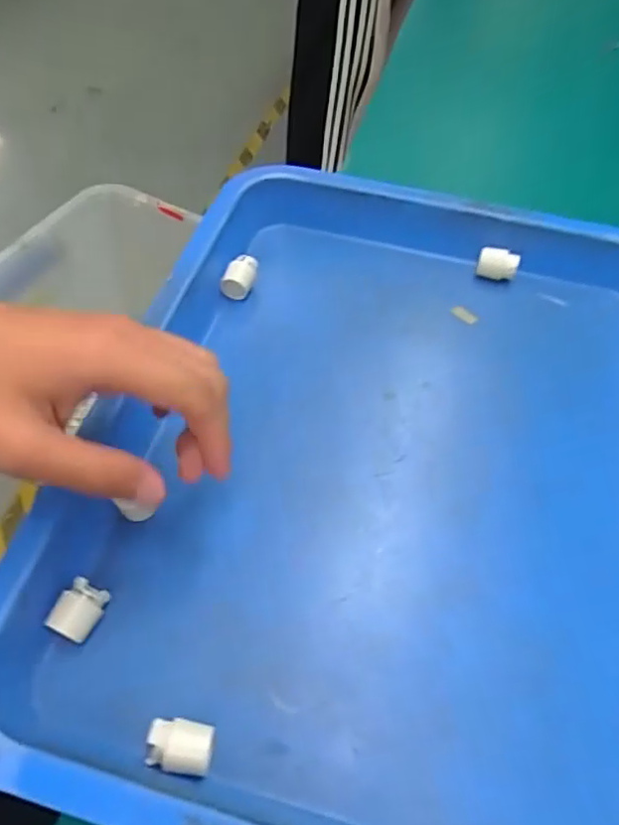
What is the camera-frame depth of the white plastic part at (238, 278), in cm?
43.0
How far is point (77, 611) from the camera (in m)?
0.287
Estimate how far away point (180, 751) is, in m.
0.256
